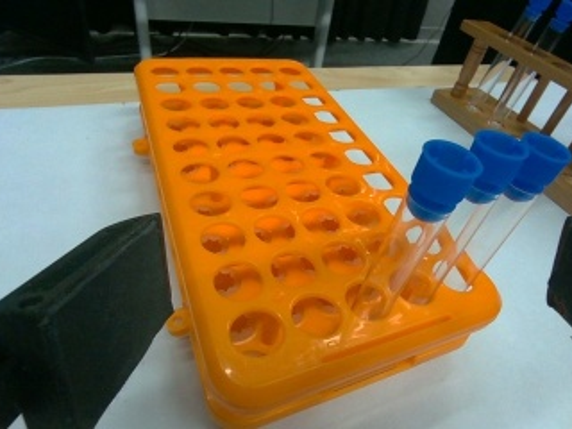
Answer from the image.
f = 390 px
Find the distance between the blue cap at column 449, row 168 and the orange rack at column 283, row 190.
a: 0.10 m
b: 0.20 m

a

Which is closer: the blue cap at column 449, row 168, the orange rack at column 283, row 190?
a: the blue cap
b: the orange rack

a

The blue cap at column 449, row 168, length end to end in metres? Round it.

0.02 m.

